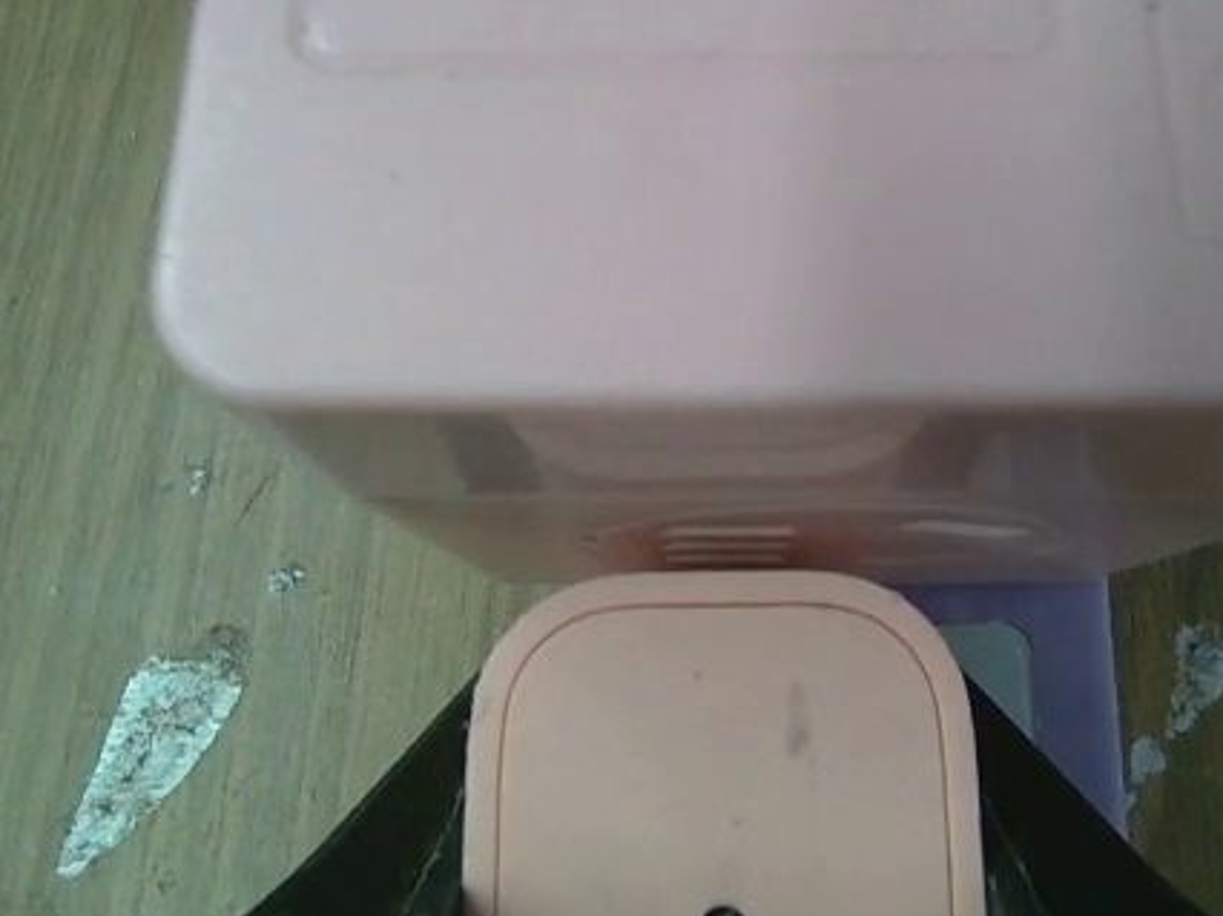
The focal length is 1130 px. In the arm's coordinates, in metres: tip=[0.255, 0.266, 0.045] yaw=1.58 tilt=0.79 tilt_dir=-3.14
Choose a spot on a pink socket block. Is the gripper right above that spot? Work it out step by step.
Pink socket block: at (905, 122)
Where the gripper would land: (722, 729)
Gap right in the picture ≈ 0.007 m
Gap up in the picture ≈ 0.022 m
Picture right, in the arm's axes = (cos(yaw), sin(yaw)) = (cos(1.58), sin(1.58)) = (-0.009, 1.000)
Picture up, in the arm's axes = (-sin(yaw), cos(yaw)) = (-1.000, -0.009)
Move = gap right × picture right + gap up × picture up = 0.007 × (-0.009, 1.000) + 0.022 × (-1.000, -0.009) = (-0.022, 0.007) m
New position = tip + move = (0.255, 0.266) + (-0.022, 0.007) = (0.233, 0.273) m
Length of the move = √((-0.022)² + 0.007²) = 0.023 m
Lined up (within 0.02 m)? 0.023 ≥ 0.02, so no
